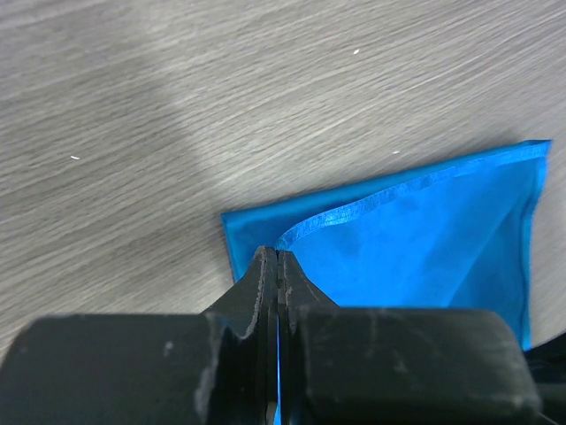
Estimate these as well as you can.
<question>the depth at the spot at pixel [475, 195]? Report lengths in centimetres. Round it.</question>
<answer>24</answer>
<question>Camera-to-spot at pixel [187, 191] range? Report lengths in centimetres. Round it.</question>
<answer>17</answer>
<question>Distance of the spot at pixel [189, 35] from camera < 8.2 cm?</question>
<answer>Nope.</answer>
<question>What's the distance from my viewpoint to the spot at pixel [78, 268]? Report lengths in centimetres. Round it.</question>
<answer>16</answer>
